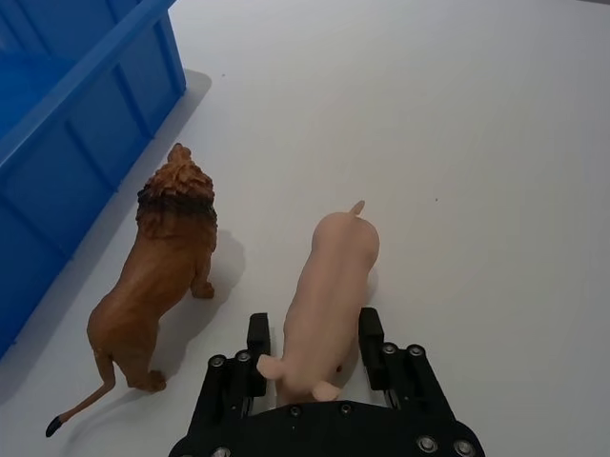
Question: camera-to-table at (458,143) minus camera-to-bin wall at (86,114)?
Options: 6.7 cm | 14.1 cm
Answer: 6.7 cm

Question: At what distance from the camera does the point at (472,237) appear?
Options: 30.2 cm | 21.1 cm | 43.1 cm
Answer: 21.1 cm

Question: From this vantage point, how far off is the point at (274,313)?
Options: 18.6 cm | 10.1 cm
Answer: 18.6 cm

Question: Which has the larger distance to the camera, the point at (567,32) or the point at (110,241)?
Options: the point at (567,32) | the point at (110,241)
Answer: the point at (567,32)

